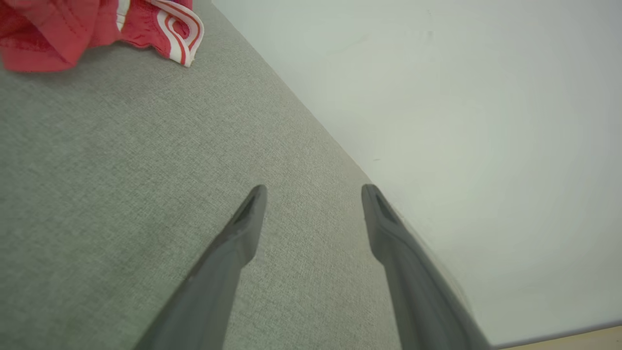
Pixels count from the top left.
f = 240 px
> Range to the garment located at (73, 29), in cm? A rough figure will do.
Approximately 11 cm.
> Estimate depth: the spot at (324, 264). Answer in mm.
Approximately 232 mm.
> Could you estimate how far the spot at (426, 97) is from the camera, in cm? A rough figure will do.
Approximately 55 cm.
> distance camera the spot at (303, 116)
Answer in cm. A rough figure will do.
Approximately 38 cm.
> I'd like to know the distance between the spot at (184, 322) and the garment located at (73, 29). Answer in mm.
Approximately 162 mm.
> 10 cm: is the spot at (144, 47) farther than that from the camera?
Yes.
